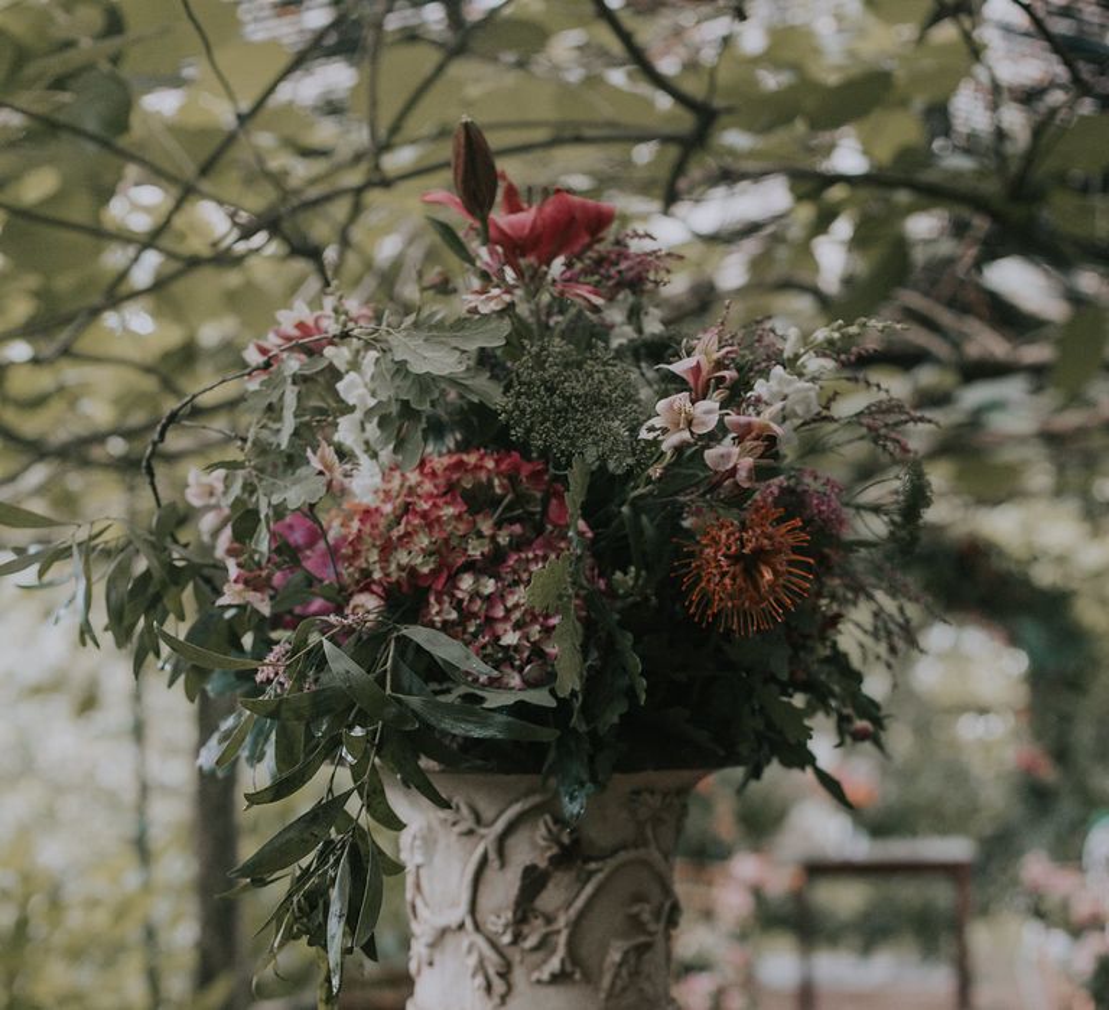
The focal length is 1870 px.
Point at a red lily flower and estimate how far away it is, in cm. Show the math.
Pixel: (539, 222)
Opposite edges: (423, 201), (604, 230)
Apparent span = sqrt((604 - 423)^2 + (230 - 201)^2) = 183 px
Actual span ≈ 13.4 cm
Distance from the camera = focal length * actual span / apparent span = 1870 * 13.4 / 183 = 136.9 cm
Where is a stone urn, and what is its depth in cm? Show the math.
Pixel: (542, 893)
Opposite edges: (409, 902), (672, 885)
Apparent span = sqrt((672 - 409)^2 + (902 - 885)^2) = 264 px
Actual span ≈ 19.5 cm
Distance from the camera = focal length * actual span / apparent span = 1870 * 19.5 / 264 = 138.1 cm
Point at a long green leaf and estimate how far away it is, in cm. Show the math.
Pixel: (475, 720)
Opposite edges: (396, 696), (553, 738)
Apparent span = sqrt((553 - 396)^2 + (738 - 696)^2) = 163 px
Actual span ≈ 10.5 cm
Distance from the camera = focal length * actual span / apparent span = 1870 * 10.5 / 163 = 120.5 cm
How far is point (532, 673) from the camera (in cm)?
126.5
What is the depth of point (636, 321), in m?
1.419
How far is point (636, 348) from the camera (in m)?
1.404
